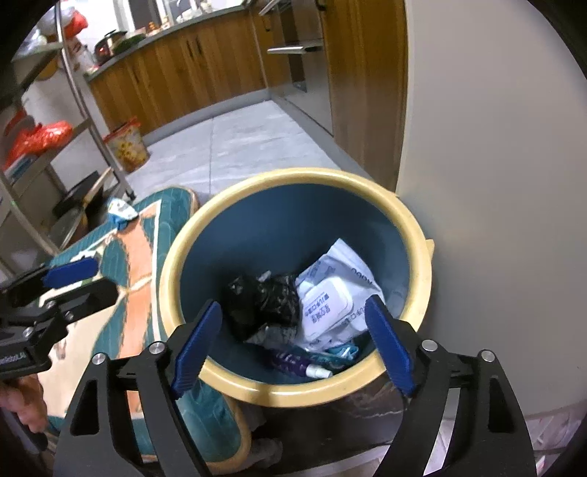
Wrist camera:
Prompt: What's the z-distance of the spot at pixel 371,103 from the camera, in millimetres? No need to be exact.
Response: 371

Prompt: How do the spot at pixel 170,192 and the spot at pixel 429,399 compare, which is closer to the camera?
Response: spot at pixel 429,399

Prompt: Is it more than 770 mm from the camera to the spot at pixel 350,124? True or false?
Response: false

